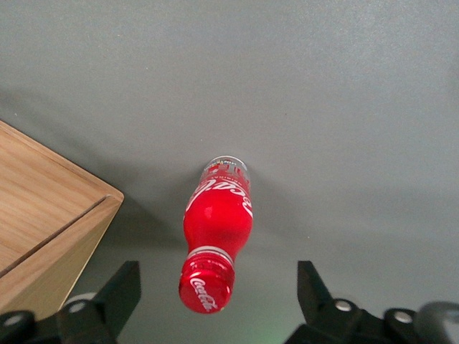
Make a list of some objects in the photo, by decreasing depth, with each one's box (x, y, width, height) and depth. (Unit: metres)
1. wooden box: [0, 121, 123, 198], 0.226 m
2. red coca-cola bottle: [179, 156, 73, 158], 0.187 m

